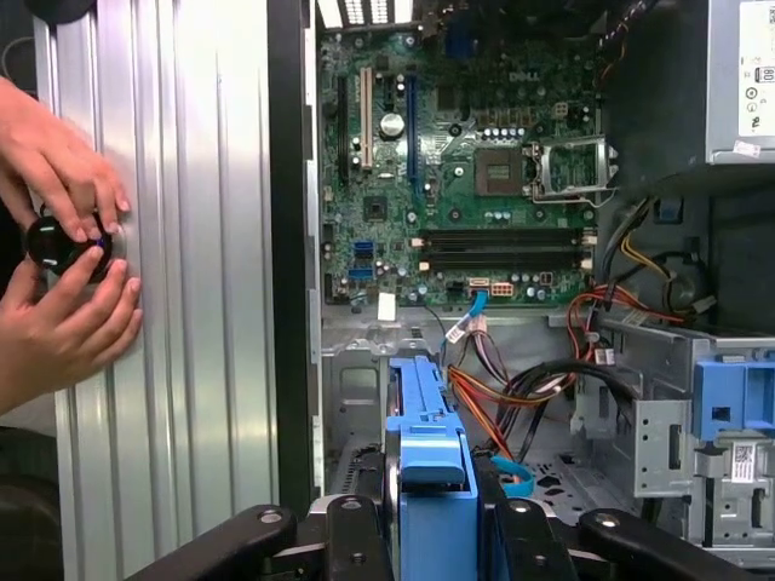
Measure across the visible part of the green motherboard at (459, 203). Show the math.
Real span ≈ 21.8 cm
Endpoints: (459, 58), (459, 304)
Apparent span = 304 - 58 = 246 px
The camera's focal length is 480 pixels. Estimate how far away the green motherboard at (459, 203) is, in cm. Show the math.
Distance = focal length * real span / apparent span = 480 * 21.8 / 246 = 42.5 cm
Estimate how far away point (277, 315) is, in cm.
27.9
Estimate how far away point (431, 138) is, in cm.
42.6
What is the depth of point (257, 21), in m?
0.438
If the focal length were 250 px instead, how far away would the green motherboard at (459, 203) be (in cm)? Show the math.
Distance = focal length * real span / apparent span = 250 * 21.8 / 246 = 22.2 cm
